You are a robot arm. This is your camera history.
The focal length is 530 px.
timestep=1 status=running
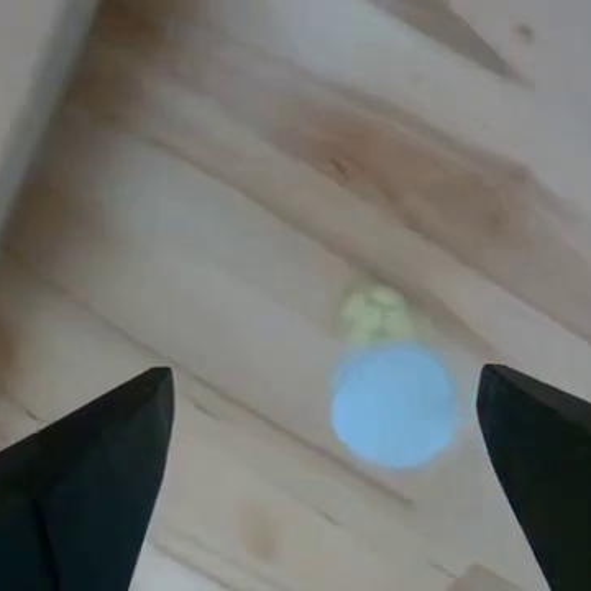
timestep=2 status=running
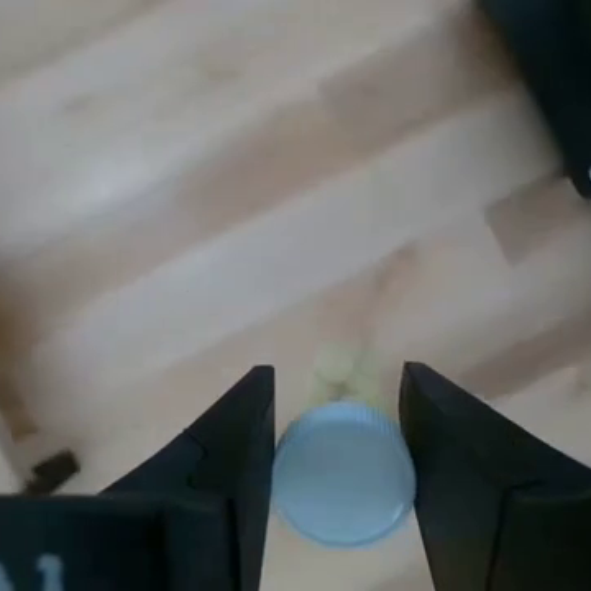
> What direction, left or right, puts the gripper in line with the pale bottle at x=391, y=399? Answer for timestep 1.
Right.
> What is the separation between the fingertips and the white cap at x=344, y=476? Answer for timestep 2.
2.3 centimeters.
